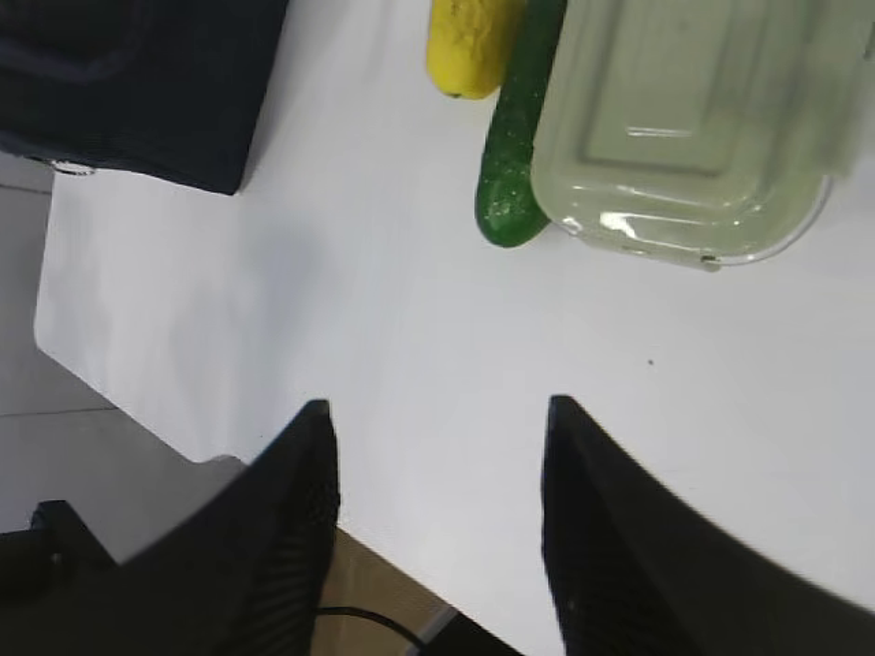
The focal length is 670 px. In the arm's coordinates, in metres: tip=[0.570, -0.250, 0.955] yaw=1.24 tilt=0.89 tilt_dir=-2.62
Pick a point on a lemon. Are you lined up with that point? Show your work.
Lemon: at (468, 45)
Going straight down, the gripper lands at: (751, 407)
Error right in the image ≈ -0.101 m
Error up in the image ≈ 0.164 m
Image right, in the arm's axes = (cos(yaw), sin(yaw)) = (cos(1.24), sin(1.24)) = (0.325, 0.946)
Image up, in the arm's axes = (-sin(yaw), cos(yaw)) = (-0.946, 0.325)
Move = error right × image right + error up × image up = -0.101 × (0.325, 0.946) + 0.164 × (-0.946, 0.325) = (-0.188, -0.042) m
Goal = tip + move = (0.570, -0.250) + (-0.188, -0.042) = (0.382, -0.292) m
Distance to move = √((-0.188)² + (-0.042)²) = 0.193 m
Lined up (within 0.02 m)? 0.193 ≥ 0.02, so no
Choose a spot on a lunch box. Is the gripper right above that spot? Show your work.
Lunch box: at (684, 123)
Going straight down, the gripper lands at: (751, 407)
Error right in the image ≈ 0.004 m
Error up in the image ≈ 0.093 m
Image right, in the arm's axes = (cos(yaw), sin(yaw)) = (cos(1.24), sin(1.24)) = (0.325, 0.946)
Image up, in the arm's axes = (-sin(yaw), cos(yaw)) = (-0.946, 0.325)
Move = error right × image right + error up × image up = 0.004 × (0.325, 0.946) + 0.093 × (-0.946, 0.325) = (-0.087, 0.034) m
Goal = tip + move = (0.570, -0.250) + (-0.087, 0.034) = (0.483, -0.216) m
Distance to move = √((-0.087)² + 0.034²) = 0.093 m
Lined up (within 0.02 m)? 0.093 ≥ 0.02, so no
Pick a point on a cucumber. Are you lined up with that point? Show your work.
Cucumber: at (518, 144)
Going straight down, the gripper lands at: (751, 407)
Error right in the image ≈ -0.077 m
Error up in the image ≈ 0.112 m
Image right, in the arm's axes = (cos(yaw), sin(yaw)) = (cos(1.24), sin(1.24)) = (0.325, 0.946)
Image up, in the arm's axes = (-sin(yaw), cos(yaw)) = (-0.946, 0.325)
Move = error right × image right + error up × image up = -0.077 × (0.325, 0.946) + 0.112 × (-0.946, 0.325) = (-0.131, -0.036) m
Goal = tip + move = (0.570, -0.250) + (-0.131, -0.036) = (0.439, -0.286) m
Distance to move = √((-0.131)² + (-0.036)²) = 0.136 m
Lined up (within 0.02 m)? 0.136 ≥ 0.02, so no
